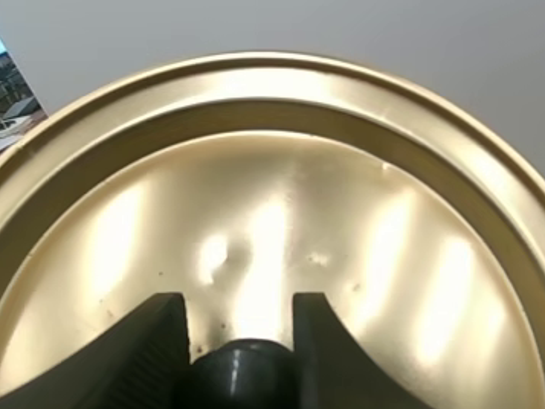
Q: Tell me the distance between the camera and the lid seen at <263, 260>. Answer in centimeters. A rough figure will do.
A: About 15 centimeters.
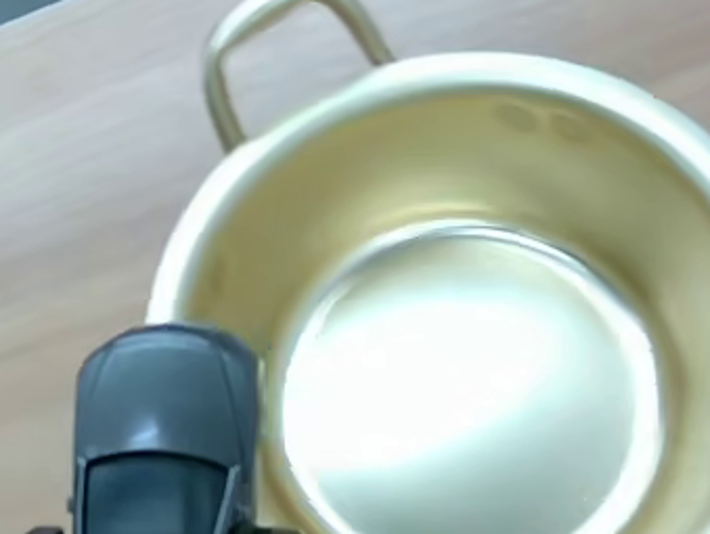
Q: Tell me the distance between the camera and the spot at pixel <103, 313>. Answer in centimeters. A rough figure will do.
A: About 30 centimeters.
